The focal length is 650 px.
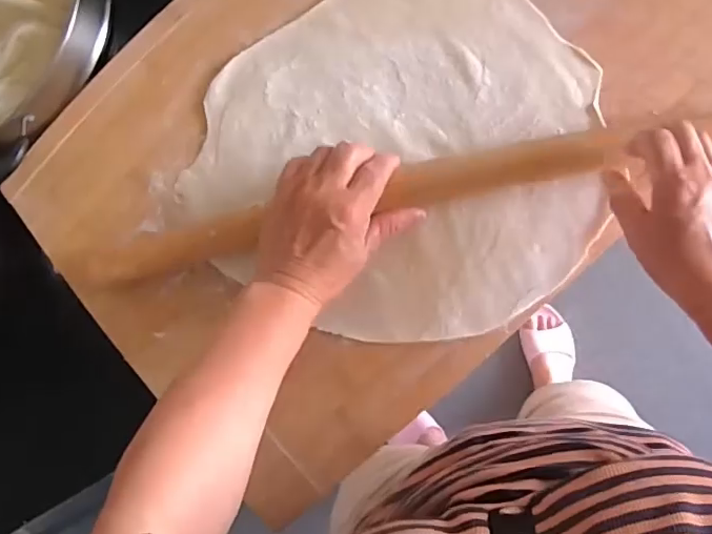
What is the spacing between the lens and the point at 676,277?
1.192 feet

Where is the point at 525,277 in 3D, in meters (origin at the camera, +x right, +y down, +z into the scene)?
(0.125, 0.006, 0.468)

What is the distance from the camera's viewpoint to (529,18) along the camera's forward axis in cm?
47.8

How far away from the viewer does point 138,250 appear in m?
0.477

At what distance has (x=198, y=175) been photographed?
50.3cm

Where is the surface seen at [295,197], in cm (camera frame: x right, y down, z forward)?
(-4.0, -4.6, 43.1)

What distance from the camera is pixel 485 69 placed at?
47.9cm

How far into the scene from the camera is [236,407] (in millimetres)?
370

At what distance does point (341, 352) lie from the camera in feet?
1.599

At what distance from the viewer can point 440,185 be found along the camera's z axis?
1.451 feet

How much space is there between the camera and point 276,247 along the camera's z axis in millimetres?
432

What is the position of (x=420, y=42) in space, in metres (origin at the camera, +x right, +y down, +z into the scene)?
(0.049, -0.175, 0.483)
